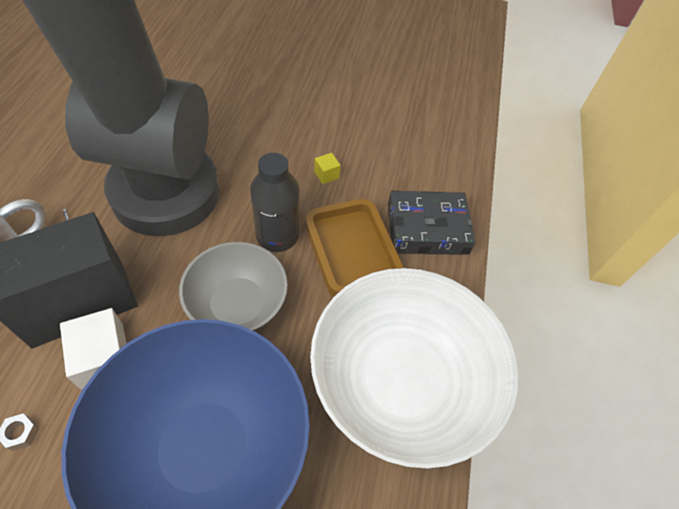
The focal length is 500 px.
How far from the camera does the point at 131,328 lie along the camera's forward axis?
1.691ft

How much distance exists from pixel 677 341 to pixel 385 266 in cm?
113.2

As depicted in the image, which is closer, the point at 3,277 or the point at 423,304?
the point at 3,277

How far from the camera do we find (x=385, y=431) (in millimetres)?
465

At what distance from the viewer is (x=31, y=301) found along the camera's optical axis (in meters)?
0.443

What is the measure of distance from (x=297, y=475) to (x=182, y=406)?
0.146 metres

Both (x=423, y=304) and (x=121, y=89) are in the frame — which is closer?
(x=121, y=89)

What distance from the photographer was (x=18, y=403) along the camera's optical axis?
1.533 ft

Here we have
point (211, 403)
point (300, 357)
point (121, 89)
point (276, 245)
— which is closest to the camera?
point (121, 89)

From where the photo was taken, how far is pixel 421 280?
51.4 cm

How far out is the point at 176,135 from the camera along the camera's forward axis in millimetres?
478

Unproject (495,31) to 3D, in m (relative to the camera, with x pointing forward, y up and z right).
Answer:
(0.854, 0.380, 0.265)

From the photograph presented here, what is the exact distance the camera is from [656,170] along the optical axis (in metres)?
1.174

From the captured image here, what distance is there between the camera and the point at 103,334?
0.470m

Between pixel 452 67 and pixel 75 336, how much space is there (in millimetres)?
651

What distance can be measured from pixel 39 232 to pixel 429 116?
1.693ft

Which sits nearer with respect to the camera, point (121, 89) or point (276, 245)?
point (121, 89)

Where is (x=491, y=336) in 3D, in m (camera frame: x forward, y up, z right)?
(0.490, -0.080, 0.149)

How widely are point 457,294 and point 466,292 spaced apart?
0.011m

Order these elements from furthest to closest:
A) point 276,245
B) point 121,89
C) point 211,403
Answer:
1. point 276,245
2. point 211,403
3. point 121,89

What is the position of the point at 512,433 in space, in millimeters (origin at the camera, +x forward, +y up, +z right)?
(1151, -412, 397)

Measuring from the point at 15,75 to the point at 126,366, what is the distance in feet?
1.706

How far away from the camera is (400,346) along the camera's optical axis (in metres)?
0.521
